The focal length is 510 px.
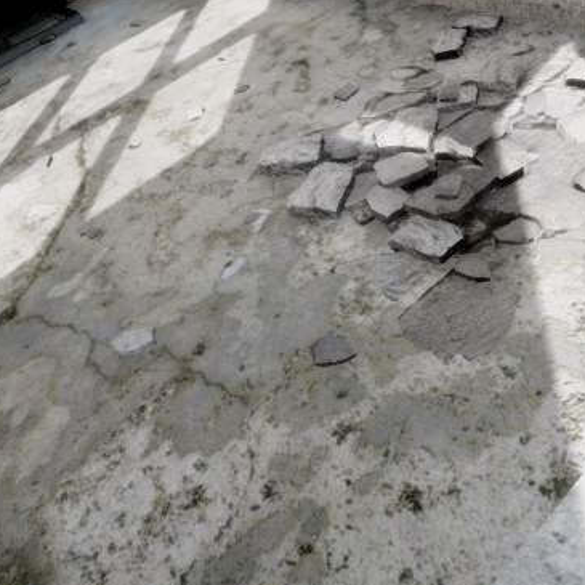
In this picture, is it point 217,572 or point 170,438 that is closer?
point 217,572

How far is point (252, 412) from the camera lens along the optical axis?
1998mm

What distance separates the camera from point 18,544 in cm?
196

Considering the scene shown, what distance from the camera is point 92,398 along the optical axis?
7.69ft

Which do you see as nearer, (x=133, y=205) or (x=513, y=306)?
(x=513, y=306)

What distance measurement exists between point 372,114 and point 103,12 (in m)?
4.41

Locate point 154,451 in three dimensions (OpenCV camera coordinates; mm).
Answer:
(-517, 622, 2034)

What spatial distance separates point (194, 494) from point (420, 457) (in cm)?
82

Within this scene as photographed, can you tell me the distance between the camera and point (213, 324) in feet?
7.90

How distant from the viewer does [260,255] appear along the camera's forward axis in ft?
8.66

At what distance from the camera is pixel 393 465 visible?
64.7 inches

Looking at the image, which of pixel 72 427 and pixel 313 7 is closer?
pixel 72 427

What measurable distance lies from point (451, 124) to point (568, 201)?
0.99 metres

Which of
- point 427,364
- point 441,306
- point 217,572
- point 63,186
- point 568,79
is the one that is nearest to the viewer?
point 217,572

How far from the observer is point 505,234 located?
213 centimetres

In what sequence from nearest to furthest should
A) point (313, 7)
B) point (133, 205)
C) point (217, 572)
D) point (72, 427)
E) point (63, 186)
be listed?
point (217, 572) < point (72, 427) < point (133, 205) < point (63, 186) < point (313, 7)

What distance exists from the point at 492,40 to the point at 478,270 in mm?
2076

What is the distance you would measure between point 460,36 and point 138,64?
9.30 ft

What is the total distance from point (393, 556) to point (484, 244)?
1.36m

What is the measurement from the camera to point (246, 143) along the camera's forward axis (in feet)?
11.3

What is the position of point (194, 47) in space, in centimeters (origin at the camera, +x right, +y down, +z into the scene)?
(-77, -204, 483)

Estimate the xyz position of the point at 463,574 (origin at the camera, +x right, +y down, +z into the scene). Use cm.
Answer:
(49, 82, 134)

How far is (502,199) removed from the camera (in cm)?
233
